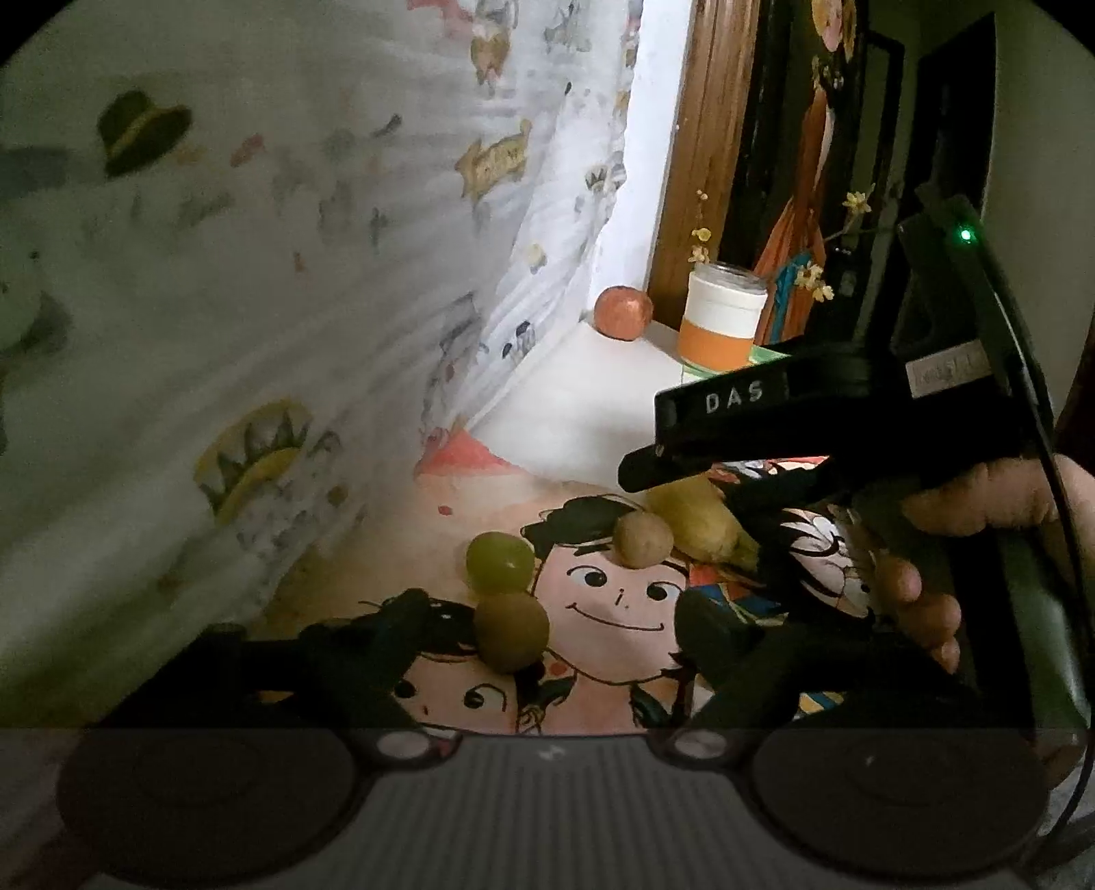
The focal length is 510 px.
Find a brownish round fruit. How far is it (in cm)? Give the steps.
Location: (511, 622)
Opposite edges: (506, 594), (519, 670)
Size in the image = √((519 − 506)² + (670 − 594)²) = 77 px
Physical size ≈ 2.6 cm
Depth = focal length × physical size / size in the image = 510 × 2.6 / 77 = 17.2 cm
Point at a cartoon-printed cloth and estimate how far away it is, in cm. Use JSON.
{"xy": [291, 236], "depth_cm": 8.8}
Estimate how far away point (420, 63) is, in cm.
9.8
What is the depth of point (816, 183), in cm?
90.5
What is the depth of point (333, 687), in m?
0.072
